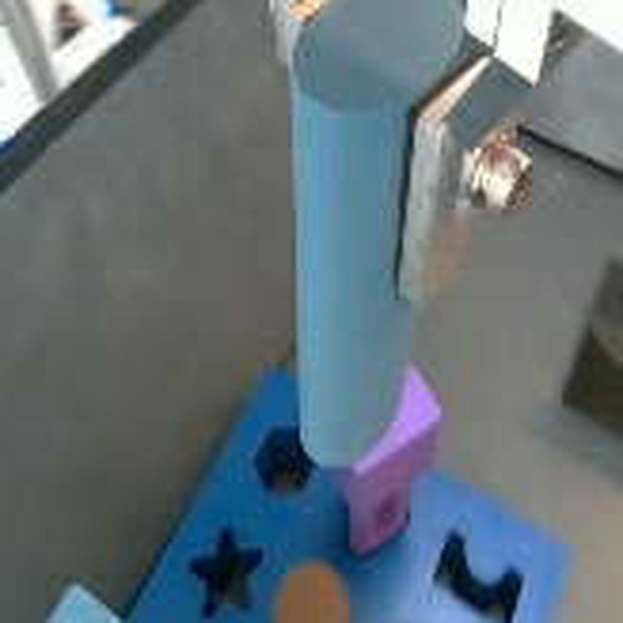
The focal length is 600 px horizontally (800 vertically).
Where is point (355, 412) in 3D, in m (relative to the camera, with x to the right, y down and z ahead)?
(0.013, 0.022, 0.172)

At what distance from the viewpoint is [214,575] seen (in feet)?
1.29

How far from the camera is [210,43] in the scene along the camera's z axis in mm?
486

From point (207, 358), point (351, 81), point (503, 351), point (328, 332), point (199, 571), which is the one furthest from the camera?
point (503, 351)

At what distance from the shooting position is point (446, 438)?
0.47 metres

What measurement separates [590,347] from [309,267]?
361 millimetres

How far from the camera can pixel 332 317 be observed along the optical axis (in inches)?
5.75

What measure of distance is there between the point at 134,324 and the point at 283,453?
0.13 metres

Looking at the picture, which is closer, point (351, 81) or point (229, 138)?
point (351, 81)

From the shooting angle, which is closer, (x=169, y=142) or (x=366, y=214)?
(x=366, y=214)

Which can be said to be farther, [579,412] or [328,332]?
[579,412]

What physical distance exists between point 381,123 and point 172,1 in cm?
41.9

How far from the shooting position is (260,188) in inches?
19.79

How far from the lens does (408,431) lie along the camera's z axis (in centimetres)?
30.3

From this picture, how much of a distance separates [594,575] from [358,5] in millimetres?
392

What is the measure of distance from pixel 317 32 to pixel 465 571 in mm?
323

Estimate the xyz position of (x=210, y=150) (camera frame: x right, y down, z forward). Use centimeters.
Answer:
(-7.9, -9.6, 47.8)

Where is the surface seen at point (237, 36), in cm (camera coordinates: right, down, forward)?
(-6.1, -17.1, 50.1)

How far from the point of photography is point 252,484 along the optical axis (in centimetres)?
40.5

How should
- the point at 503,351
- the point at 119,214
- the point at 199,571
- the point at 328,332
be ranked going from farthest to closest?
the point at 503,351
the point at 119,214
the point at 199,571
the point at 328,332

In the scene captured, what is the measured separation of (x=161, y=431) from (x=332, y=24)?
1.148 ft

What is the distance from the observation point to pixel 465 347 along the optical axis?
1.678ft

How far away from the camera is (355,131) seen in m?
0.11
